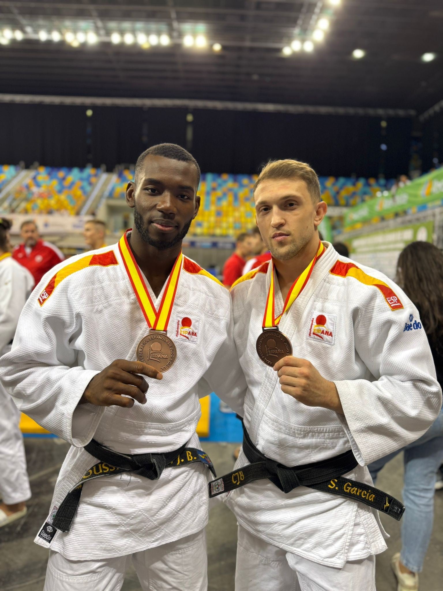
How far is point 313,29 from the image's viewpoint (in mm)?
9078

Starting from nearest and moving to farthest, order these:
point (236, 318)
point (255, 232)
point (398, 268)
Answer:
1. point (236, 318)
2. point (398, 268)
3. point (255, 232)

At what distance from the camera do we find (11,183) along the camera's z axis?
13.6 m

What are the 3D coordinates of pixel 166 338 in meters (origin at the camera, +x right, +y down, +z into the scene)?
(-0.15, 0.12, 1.17)

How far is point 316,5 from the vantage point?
27.3ft

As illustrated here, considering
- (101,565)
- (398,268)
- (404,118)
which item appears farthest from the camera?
(404,118)

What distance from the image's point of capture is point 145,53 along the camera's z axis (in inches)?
420

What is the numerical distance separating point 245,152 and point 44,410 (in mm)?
14231

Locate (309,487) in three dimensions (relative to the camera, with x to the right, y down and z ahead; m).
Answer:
(0.25, 0.55, 1.23)

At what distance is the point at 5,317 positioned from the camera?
7.62 ft

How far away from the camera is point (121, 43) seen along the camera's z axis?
1021 cm

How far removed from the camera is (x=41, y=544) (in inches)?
44.5

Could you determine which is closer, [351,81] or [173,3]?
[173,3]

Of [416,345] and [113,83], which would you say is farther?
[113,83]

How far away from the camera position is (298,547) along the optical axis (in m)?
1.22

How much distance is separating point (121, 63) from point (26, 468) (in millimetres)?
11355

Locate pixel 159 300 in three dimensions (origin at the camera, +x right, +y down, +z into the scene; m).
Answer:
(-0.18, 0.01, 1.26)

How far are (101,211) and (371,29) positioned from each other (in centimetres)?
806

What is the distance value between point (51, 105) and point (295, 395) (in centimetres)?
1562

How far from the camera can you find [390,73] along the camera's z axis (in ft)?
37.0

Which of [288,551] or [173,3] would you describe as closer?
[288,551]

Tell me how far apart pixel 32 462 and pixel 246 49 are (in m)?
10.2

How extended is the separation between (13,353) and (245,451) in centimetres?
75
